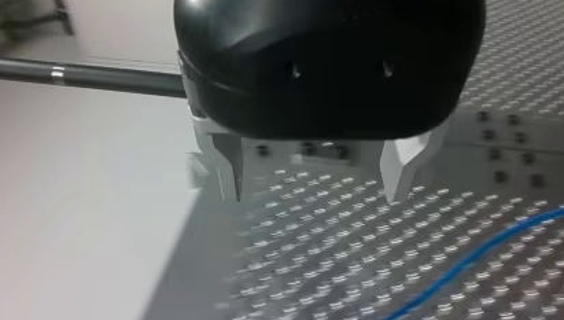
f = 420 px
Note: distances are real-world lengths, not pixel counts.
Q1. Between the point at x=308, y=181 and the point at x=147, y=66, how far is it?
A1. 170.5 cm

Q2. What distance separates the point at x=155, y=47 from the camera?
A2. 185.4 cm

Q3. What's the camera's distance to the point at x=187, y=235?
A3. 31.6 cm

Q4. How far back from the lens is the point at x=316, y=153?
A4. 38.3 cm

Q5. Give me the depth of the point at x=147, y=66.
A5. 188.6 cm

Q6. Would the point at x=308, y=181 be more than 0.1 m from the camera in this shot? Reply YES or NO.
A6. YES

